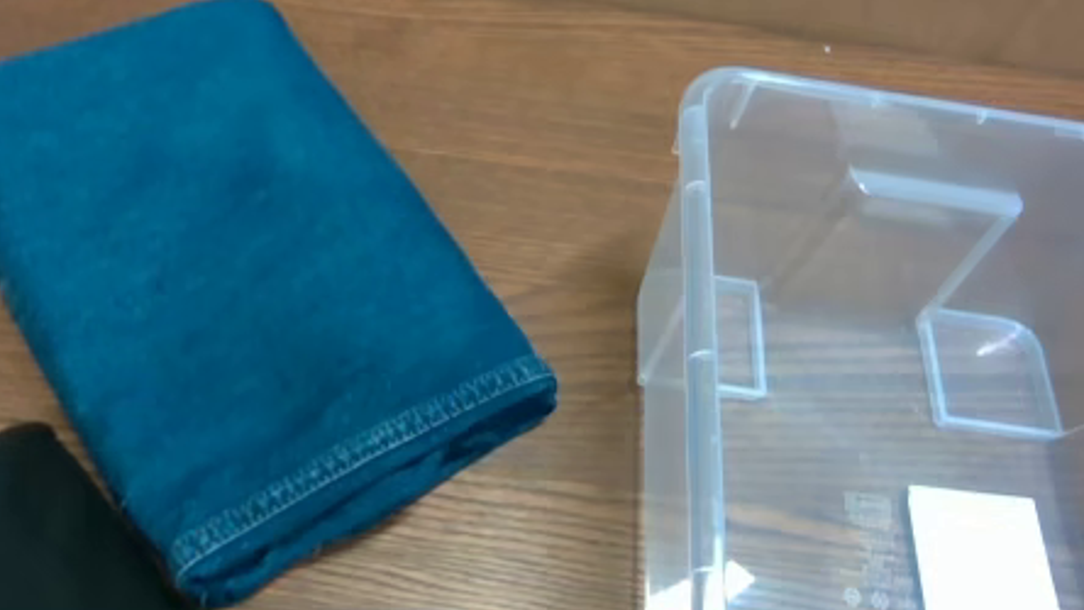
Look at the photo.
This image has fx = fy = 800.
Determine whether the denim at 291,364 is narrower than 30 cm. Reply YES or NO.
YES
